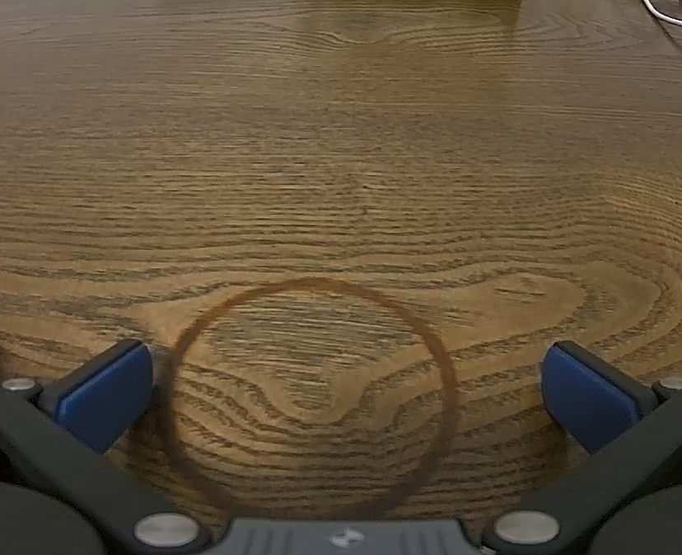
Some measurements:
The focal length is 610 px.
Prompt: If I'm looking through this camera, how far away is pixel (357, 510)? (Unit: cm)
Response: 13.4

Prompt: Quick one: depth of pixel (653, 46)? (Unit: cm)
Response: 31.4

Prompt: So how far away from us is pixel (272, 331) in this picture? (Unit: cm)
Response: 17.2

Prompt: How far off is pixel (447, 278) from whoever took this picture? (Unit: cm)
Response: 18.6

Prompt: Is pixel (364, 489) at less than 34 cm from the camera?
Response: Yes

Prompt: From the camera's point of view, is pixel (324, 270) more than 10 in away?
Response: No

